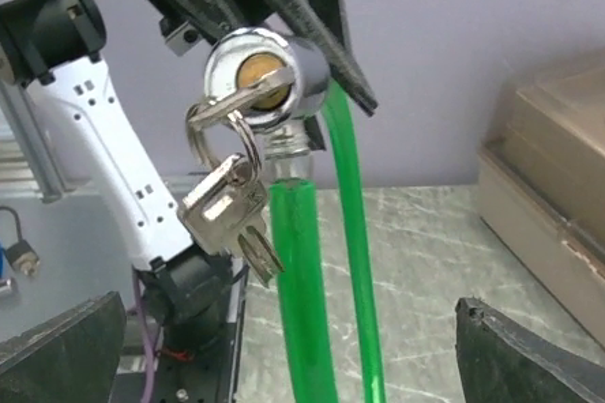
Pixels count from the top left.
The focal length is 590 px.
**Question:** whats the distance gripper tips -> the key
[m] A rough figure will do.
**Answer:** 0.04 m

